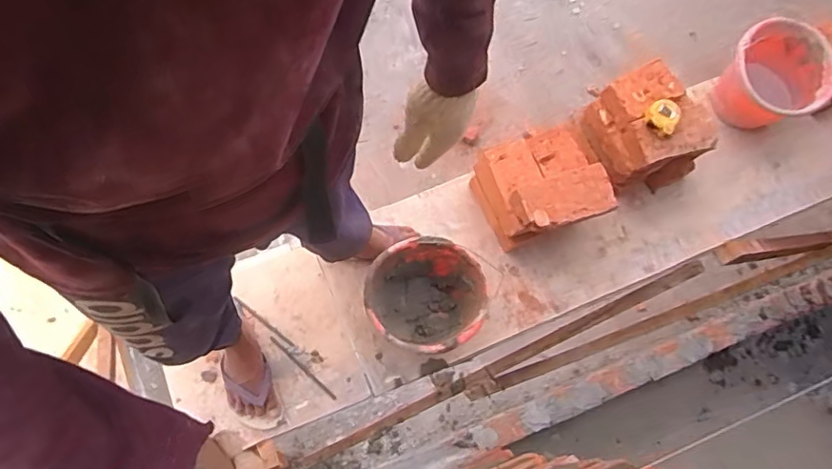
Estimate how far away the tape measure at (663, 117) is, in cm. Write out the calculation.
Opposite edges: (663, 99), (664, 136)
Real span ≈ 7.9 cm
Apparent span = √((664 - 663)² + (136 - 99)²) = 37 px
Focal length ≈ 550 px
Depth = focal length · real span / apparent span = 550 · 7.9 / 37 = 117.4 cm
